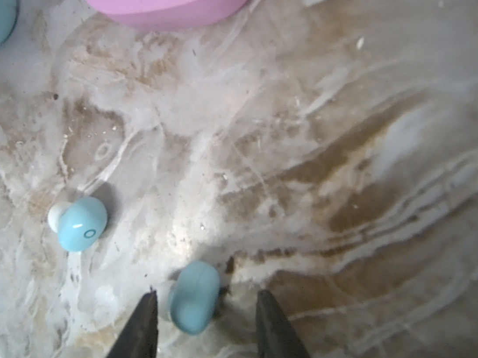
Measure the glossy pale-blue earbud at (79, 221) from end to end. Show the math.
True size ~ 1.9 cm
Opposite edges: (58, 234), (104, 206)
Size in pixels = sqrt((104 - 58)**2 + (234 - 206)**2) = 54 px
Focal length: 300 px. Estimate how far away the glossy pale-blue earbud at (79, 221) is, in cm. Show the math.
Distance = focal length * true size / size in pixels = 300 * 1.9 / 54 = 10.6 cm
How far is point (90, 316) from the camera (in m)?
0.12
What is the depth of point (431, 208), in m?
0.08
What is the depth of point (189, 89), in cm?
10.5
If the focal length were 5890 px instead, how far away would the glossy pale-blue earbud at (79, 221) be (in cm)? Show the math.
Distance = focal length * true size / size in pixels = 5890 * 1.9 / 54 = 207.2 cm
